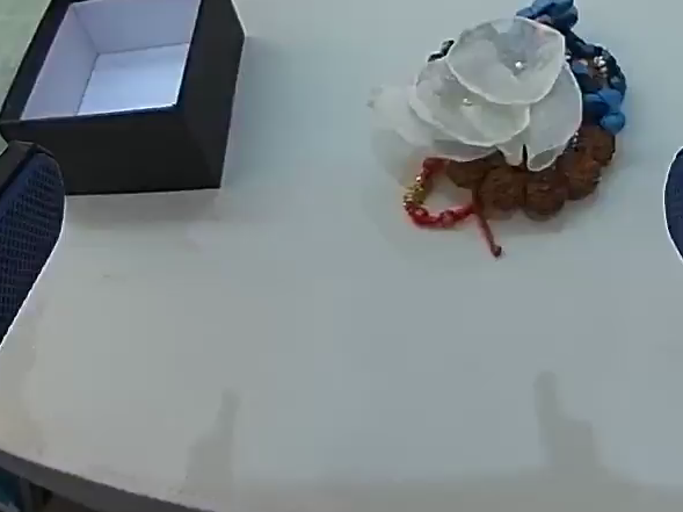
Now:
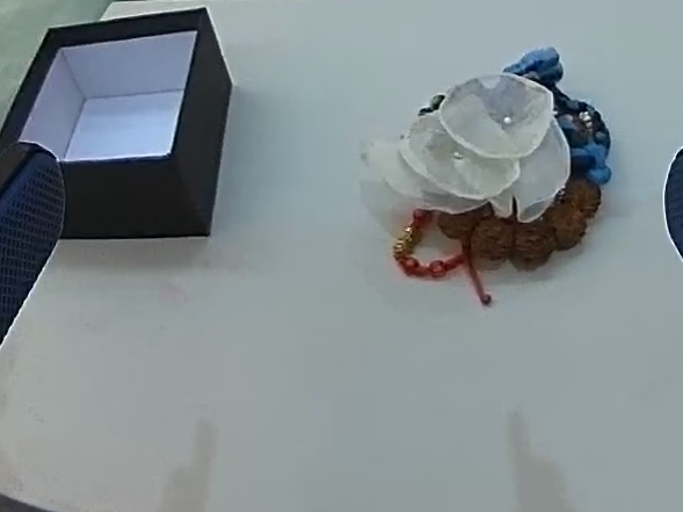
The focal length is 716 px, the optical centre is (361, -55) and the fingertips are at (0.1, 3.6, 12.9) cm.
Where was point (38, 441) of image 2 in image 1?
[60, 402]
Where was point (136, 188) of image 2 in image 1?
[146, 141]
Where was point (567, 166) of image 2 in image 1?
[579, 112]
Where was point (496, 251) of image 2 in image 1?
[507, 200]
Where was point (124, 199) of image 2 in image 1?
[135, 152]
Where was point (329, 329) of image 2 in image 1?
[341, 281]
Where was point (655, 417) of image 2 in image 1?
[672, 375]
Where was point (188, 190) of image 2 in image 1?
[197, 142]
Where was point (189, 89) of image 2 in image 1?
[196, 41]
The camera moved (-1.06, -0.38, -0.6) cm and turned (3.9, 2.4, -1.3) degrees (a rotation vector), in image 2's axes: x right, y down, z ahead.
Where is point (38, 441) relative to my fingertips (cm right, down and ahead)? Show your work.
Same point in image 1: (60, 402)
Lens distortion: too large to triangulate
Estimated depth ≈ 22.9 cm
Right of the camera ≈ -13.8 cm
Down from the camera ≈ 21.3 cm
From the fingertips = (right, down, depth) - fingertips = (-13.8, 21.3, 22.9) - (0.1, 3.6, 12.9) = (-13.9, 17.7, 10.0) cm
Between the fingers? no
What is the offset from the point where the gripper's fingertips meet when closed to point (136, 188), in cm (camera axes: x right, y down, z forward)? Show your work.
Same point in image 1: (146, 141)
Lens distortion: too large to triangulate
Estimated depth ≈ 30.9 cm
Right of the camera ≈ -10.5 cm
Down from the camera ≈ 11.3 cm
From the fingertips = (right, down, depth) - fingertips = (-10.5, 11.3, 30.9) - (0.1, 3.6, 12.9) = (-10.6, 7.7, 18.0) cm
Between the fingers? no
